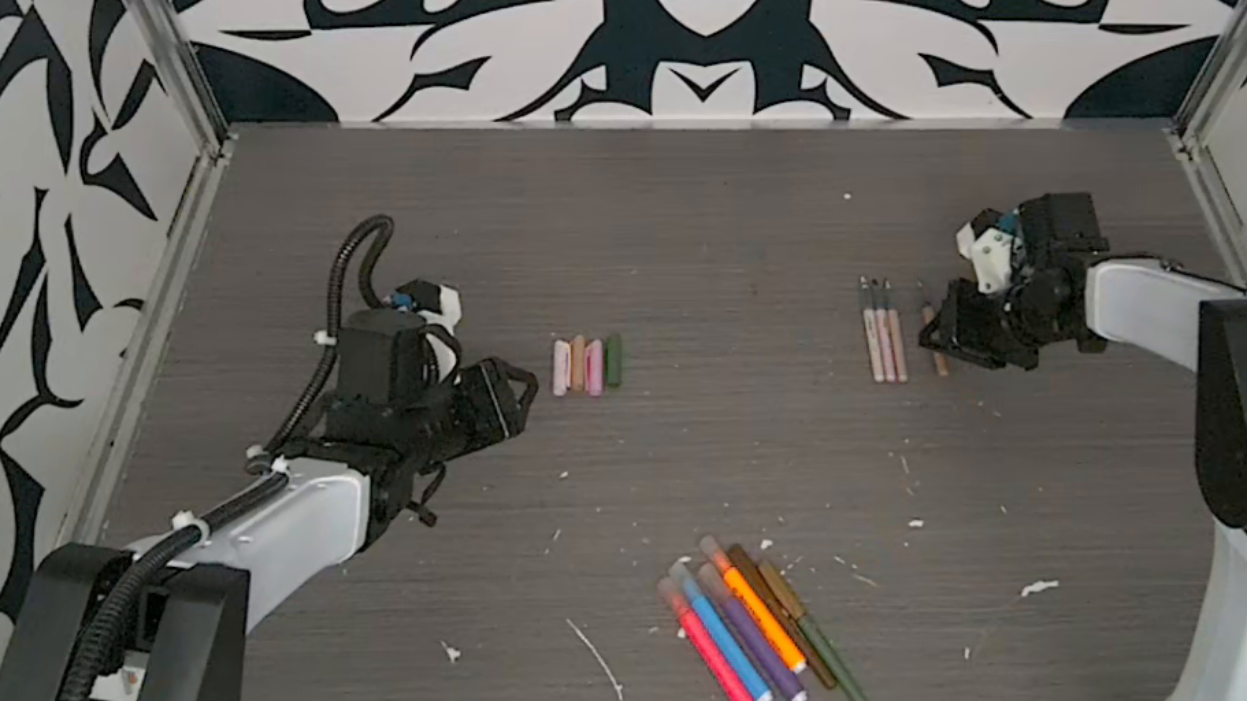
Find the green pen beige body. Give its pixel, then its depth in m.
(871, 321), 1.046 m
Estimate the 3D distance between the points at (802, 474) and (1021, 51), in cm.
57.6
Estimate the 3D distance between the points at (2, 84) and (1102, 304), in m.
0.92
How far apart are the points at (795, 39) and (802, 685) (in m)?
0.68
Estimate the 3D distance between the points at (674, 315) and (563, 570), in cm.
28.8
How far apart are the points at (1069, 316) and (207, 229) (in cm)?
92.3
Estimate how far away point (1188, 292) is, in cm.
66.3
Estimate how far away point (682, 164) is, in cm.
122.5
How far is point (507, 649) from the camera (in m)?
0.85
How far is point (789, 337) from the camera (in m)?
1.04
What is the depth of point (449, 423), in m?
0.80
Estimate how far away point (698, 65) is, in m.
1.22
